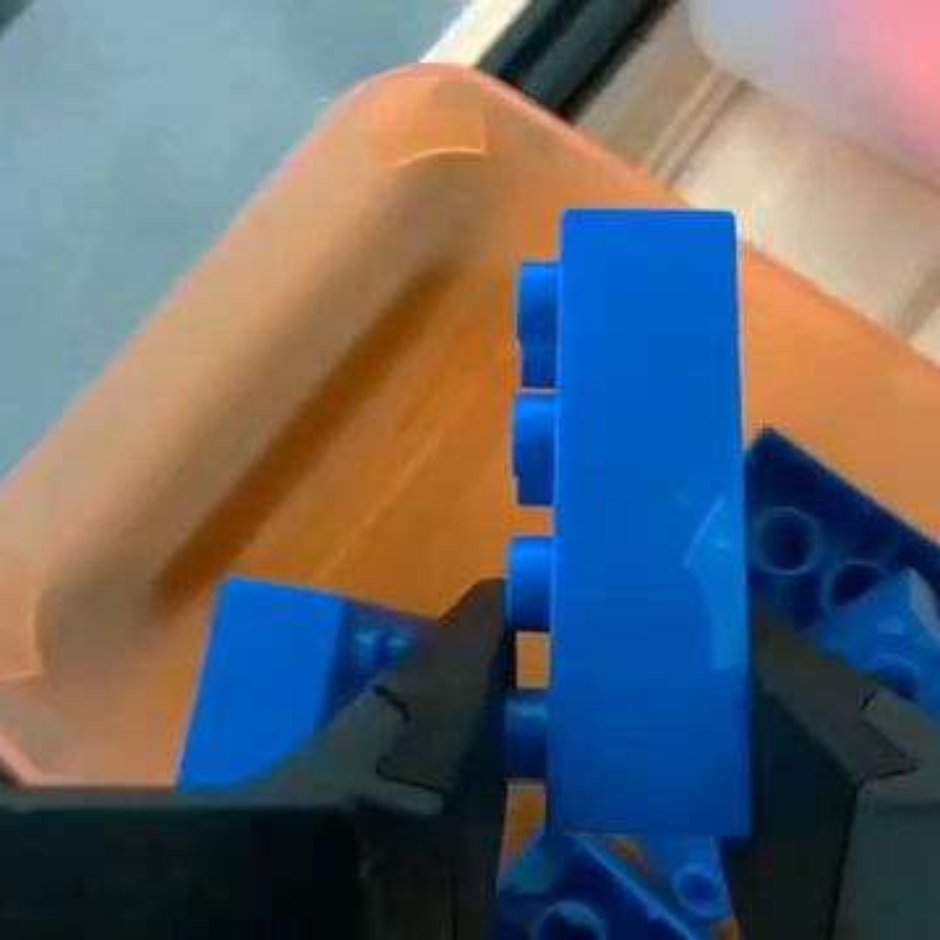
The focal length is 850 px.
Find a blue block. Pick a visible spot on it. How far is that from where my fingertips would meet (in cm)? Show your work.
Where the fingertips would meet: at (606, 625), depth ≈ 11.0 cm
Blue block: at (651, 526), depth ≈ 8.5 cm
Ahead = object depth - fingertip depth = 8.5 - 11.0 = -2.5 cm
Right of the fingertips ≈ 0.2 cm
Down from the fingertips ≈ -1.4 cm
Distance = sqrt(ahead^2 + right^2 + down^2) = sqrt((-2.5)^2 + 0.2^2 + (-1.4)^2) = 2.9 cm
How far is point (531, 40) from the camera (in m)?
0.20
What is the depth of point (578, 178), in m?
0.14
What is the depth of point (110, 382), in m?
0.13
